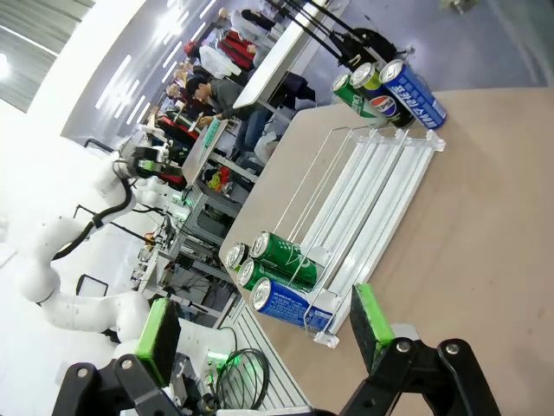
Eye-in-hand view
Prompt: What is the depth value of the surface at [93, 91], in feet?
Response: ~11.7 feet

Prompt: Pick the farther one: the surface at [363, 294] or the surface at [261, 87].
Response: the surface at [261, 87]

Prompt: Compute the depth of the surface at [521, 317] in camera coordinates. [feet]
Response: ~0.8 feet

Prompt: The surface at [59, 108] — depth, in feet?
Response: ~10.3 feet

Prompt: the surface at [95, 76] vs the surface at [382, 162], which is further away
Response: the surface at [95, 76]

